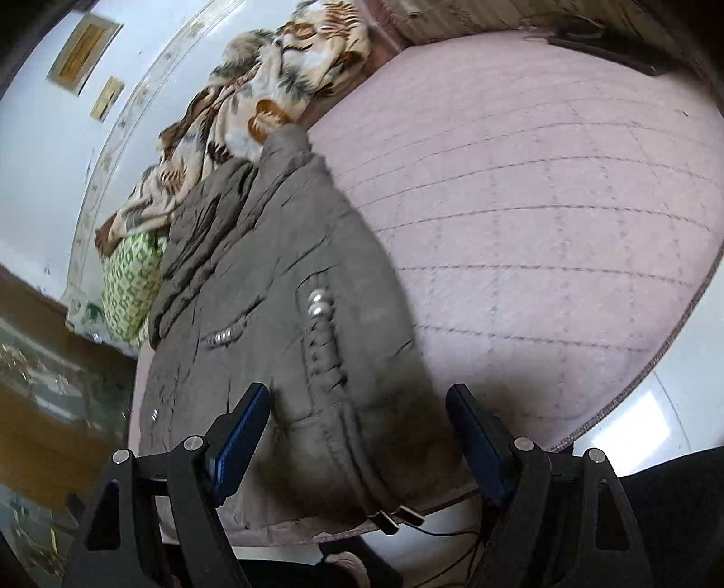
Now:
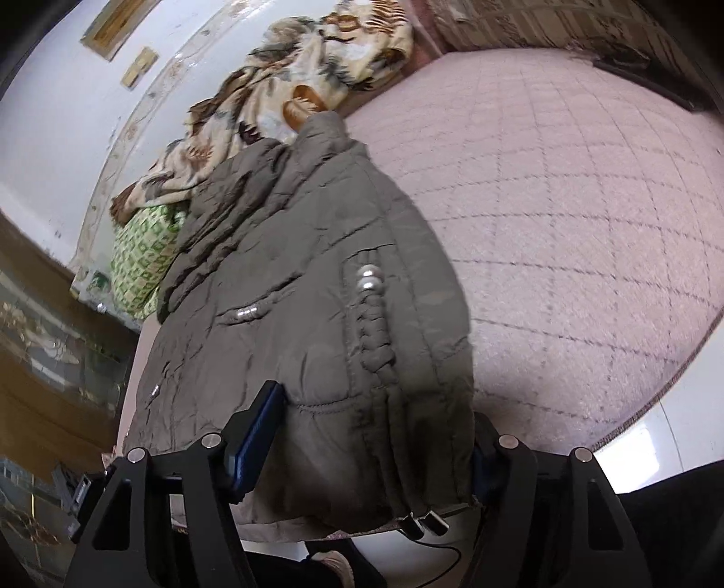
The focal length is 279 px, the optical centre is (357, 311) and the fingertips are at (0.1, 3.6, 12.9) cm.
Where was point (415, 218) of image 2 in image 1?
[361, 233]
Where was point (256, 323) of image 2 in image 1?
[233, 345]
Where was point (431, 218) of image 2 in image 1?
[380, 227]
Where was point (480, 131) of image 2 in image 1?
[429, 130]
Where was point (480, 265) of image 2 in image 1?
[425, 272]
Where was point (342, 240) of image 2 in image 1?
[296, 263]
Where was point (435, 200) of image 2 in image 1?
[385, 208]
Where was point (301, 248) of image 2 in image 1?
[264, 271]
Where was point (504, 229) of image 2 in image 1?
[448, 231]
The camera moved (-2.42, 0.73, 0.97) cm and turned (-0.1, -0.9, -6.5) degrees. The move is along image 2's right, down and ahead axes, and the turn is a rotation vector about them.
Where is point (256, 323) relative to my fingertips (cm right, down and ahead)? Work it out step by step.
In image 1: (233, 345)
Lens distortion: too large to triangulate
Estimated depth ~ 19.1 cm
Right of the camera ~ -7.2 cm
Down from the camera ~ 0.8 cm
From the fingertips = (right, down, depth) - fingertips = (-7.2, 0.8, 19.1) - (0.1, 3.6, 12.9) = (-7.3, -2.8, 6.2) cm
Between the fingers? no
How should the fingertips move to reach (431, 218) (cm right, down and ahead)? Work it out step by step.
In image 1: (380, 227)
Lens distortion: too large to triangulate
Estimated depth ~ 18.1 cm
Right of the camera ~ 5.1 cm
Down from the camera ~ -6.5 cm
From the fingertips = (right, down, depth) - fingertips = (5.1, -6.5, 18.1) - (0.1, 3.6, 12.9) = (5.0, -10.1, 5.2) cm
Between the fingers? no
